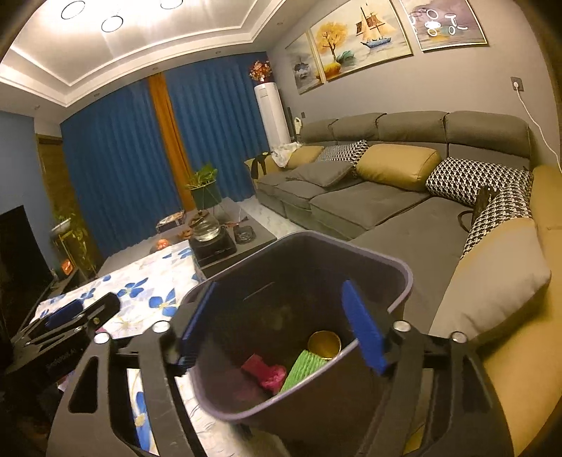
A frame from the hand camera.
Would the grey bin at column 404, row 281 be farther from the viewpoint than the surface at column 452, row 147?
[A] No
[B] Yes
A

What is the true 3D distance from the surface at column 452, row 147 to the grey bin at column 404, row 281?
[A] 3ft
[B] 5ft
B

How far apart, point to point, are the surface at column 161, row 142 and the surface at column 353, row 154?
[A] 29ft
[B] 8ft
[C] 16ft
B

So how far away from us is the surface at column 326, row 208 in this picture?
[A] 4ft
[B] 10ft
A

